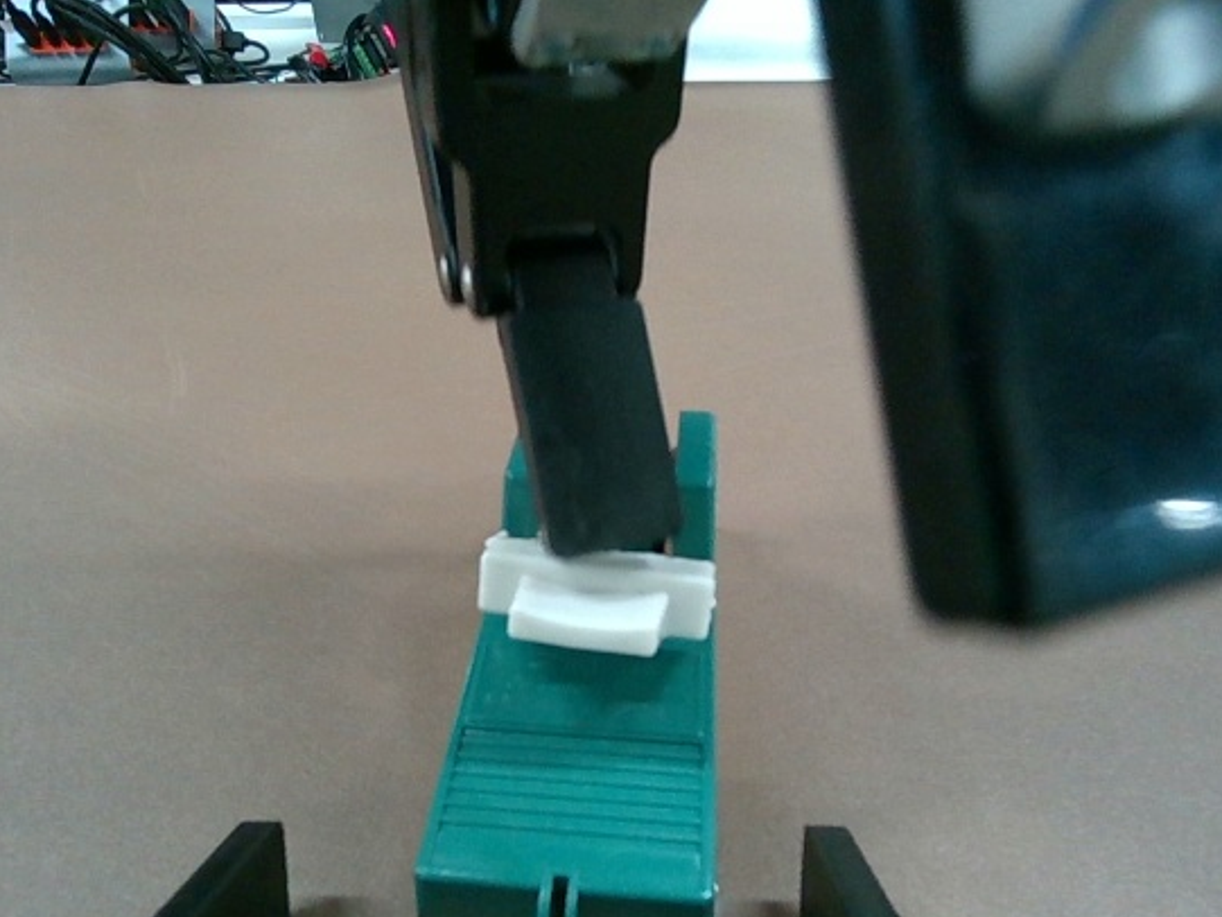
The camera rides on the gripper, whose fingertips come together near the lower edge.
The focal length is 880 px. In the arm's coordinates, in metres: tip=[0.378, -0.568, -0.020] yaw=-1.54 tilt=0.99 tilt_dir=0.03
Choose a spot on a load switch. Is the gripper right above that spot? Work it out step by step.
Load switch: pixel (581, 764)
Where the gripper would land: (543, 878)
Error right in the picture: about 0.009 m
Error up in the picture: about -0.004 m
Picture right, in the arm's axes = (cos(yaw), sin(yaw)) = (cos(-1.54), sin(-1.54)) = (0.031, -1.000)
Picture up, in the arm's axes = (-sin(yaw), cos(yaw)) = (1.000, 0.031)
Move = error right * picture right + error up * picture up = 0.009 * (0.031, -1.000) + (-0.004) * (1.000, 0.031) = (-0.004, -0.009) m
New position = tip + move = (0.378, -0.568) + (-0.004, -0.009) = (0.374, -0.577) m
Distance to move = sqrt((-0.004)^2 + (-0.009)^2) = 0.010 m
Lined up (within 0.02 m)? 0.010 < 0.02, so yes
